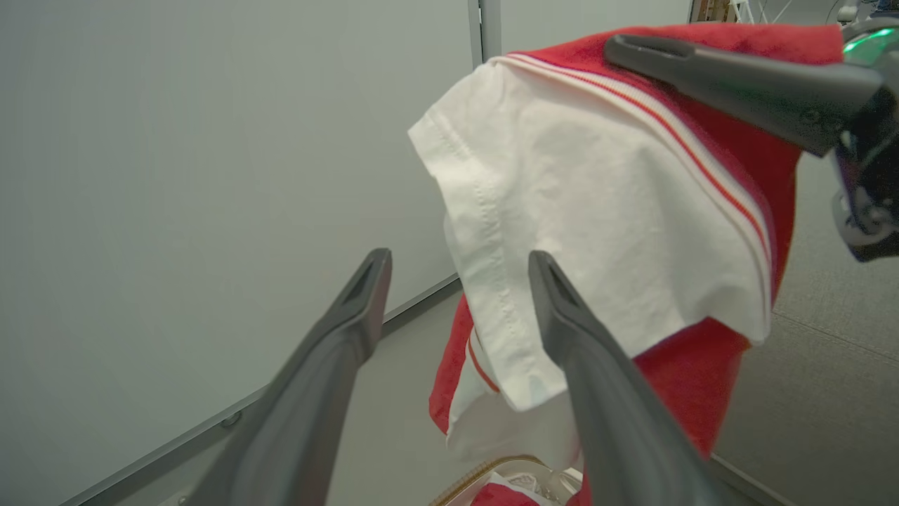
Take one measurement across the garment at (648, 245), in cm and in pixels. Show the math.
Physical size ≈ 13.1 cm
Endpoints: (454, 260), (790, 235)
Size in pixels = √((790 − 454)² + (260 − 235)²) = 337 px
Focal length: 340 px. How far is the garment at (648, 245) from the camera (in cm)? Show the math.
Distance from the camera = focal length × physical size ÷ size in pixels = 340 × 13.1 ÷ 337 = 13.2 cm
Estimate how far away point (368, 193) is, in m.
0.638
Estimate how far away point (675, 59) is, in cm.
11.4
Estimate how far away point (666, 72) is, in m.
0.116
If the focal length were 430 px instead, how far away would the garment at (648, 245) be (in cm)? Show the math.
Distance from the camera = focal length × physical size ÷ size in pixels = 430 × 13.1 ÷ 337 = 16.7 cm
